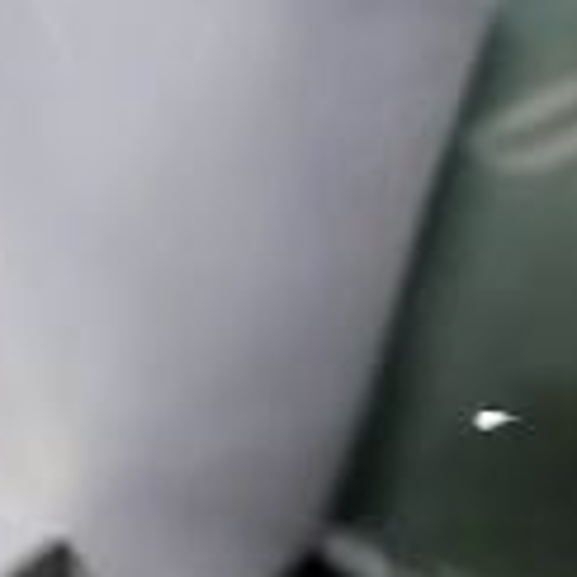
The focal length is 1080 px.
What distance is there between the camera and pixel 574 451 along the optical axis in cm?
13.9

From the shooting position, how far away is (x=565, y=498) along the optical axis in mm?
143

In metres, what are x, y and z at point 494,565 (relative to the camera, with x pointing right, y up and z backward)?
(0.029, -0.040, -0.157)

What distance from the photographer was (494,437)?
148mm

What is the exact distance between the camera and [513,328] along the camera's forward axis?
13.8 cm

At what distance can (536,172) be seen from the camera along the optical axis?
125 mm

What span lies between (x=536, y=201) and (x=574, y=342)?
18 mm

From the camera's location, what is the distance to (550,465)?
142 millimetres

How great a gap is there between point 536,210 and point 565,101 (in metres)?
0.013

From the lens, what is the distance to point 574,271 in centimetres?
12.8

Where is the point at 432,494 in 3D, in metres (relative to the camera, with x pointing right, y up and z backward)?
(0.021, -0.030, -0.160)

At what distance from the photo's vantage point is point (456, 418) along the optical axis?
0.498 ft

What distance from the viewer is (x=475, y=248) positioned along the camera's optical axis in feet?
0.454

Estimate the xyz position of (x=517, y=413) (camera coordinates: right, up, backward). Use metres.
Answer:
(0.029, -0.016, -0.143)

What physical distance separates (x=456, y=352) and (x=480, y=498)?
2.2cm
